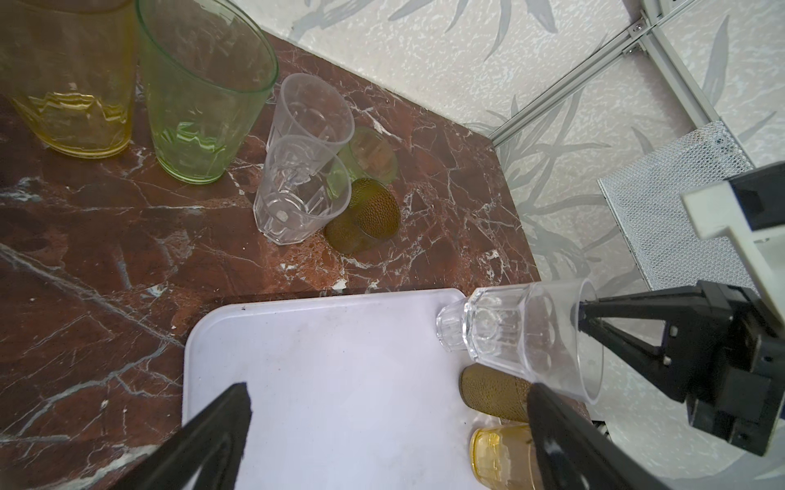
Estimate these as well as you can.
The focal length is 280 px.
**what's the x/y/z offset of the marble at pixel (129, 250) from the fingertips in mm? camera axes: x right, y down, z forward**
-220, -45, 138

